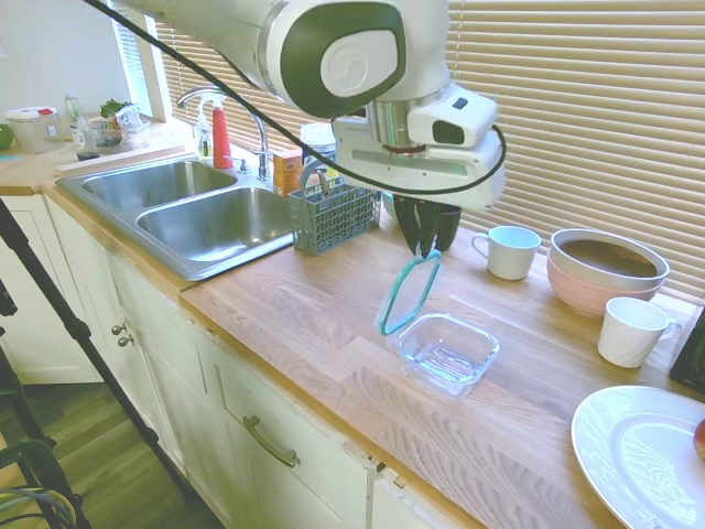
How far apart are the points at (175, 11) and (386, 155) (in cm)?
24.0
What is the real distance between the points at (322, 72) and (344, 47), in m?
0.024
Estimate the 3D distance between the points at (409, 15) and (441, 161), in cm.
14.3
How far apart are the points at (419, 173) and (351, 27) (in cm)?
18.8
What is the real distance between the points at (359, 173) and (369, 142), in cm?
4.8
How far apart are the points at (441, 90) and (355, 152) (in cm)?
13.4
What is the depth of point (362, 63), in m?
0.333
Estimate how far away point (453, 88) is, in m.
0.422
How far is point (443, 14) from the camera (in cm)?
36.4
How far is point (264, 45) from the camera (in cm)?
34.1
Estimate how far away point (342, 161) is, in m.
0.521
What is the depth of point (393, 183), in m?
0.498
